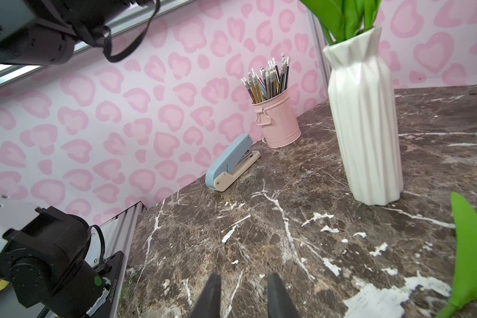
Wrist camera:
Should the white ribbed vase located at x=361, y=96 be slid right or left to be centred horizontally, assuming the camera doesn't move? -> left
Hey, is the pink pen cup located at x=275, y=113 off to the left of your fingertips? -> no
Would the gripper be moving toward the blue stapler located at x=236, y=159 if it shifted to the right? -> no
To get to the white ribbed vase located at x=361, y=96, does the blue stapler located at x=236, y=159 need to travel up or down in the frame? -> up
